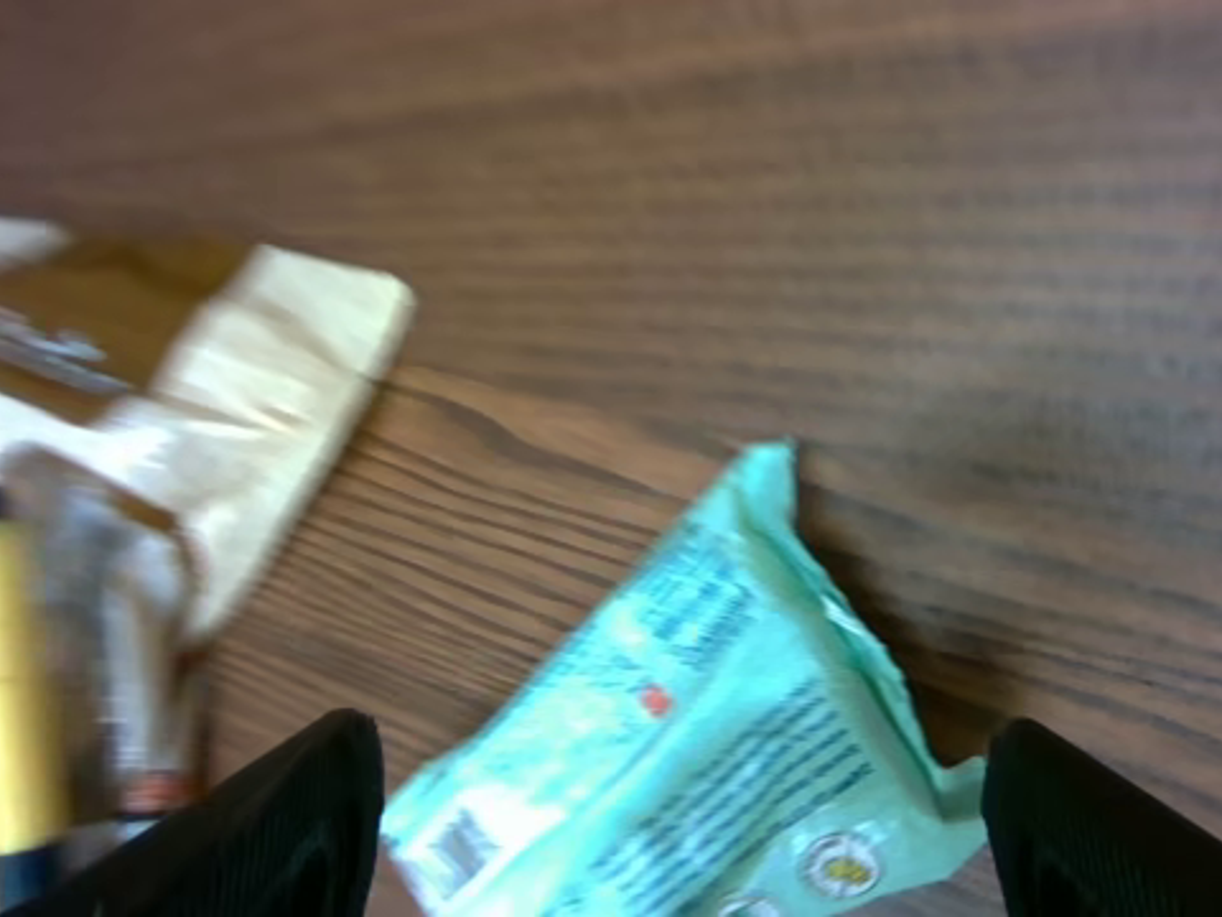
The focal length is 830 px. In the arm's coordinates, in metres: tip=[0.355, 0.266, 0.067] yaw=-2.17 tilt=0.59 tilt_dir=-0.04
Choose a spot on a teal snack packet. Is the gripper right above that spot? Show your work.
Teal snack packet: at (701, 775)
Spot straight below the gripper: (783, 681)
Offset right in the picture ~ -0.016 m
Offset up in the picture ~ -0.018 m
Picture right, in the arm's axes = (cos(yaw), sin(yaw)) = (cos(-2.17), sin(-2.17)) = (-0.564, -0.826)
Picture up, in the arm's axes = (-sin(yaw), cos(yaw)) = (0.826, -0.564)
Move = offset right * picture right + offset up * picture up = -0.016 * (-0.564, -0.826) + (-0.018) * (0.826, -0.564) = (-0.006, 0.023) m
New position = tip + move = (0.355, 0.266) + (-0.006, 0.023) = (0.349, 0.289) m
Length of the move = sqrt((-0.006)**2 + 0.023**2) = 0.024 m
Lined up (within 0.02 m)? 0.024 >= 0.02, so no
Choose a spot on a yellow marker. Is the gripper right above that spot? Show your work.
Yellow marker: at (3, 714)
Spot straight below the gripper: (783, 681)
Offset right in the picture ~ -0.175 m
Offset up in the picture ~ -0.017 m
Picture right, in the arm's axes = (cos(yaw), sin(yaw)) = (cos(-2.17), sin(-2.17)) = (-0.564, -0.826)
Picture up, in the arm's axes = (-sin(yaw), cos(yaw)) = (0.826, -0.564)
Move = offset right * picture right + offset up * picture up = -0.175 * (-0.564, -0.826) + (-0.017) * (0.826, -0.564) = (0.085, 0.154) m
New position = tip + move = (0.355, 0.266) + (0.085, 0.154) = (0.440, 0.420) m
Length of the move = sqrt(0.085**2 + 0.154**2) = 0.176 m
Lined up (within 0.02 m)? 0.176 >= 0.02, so no
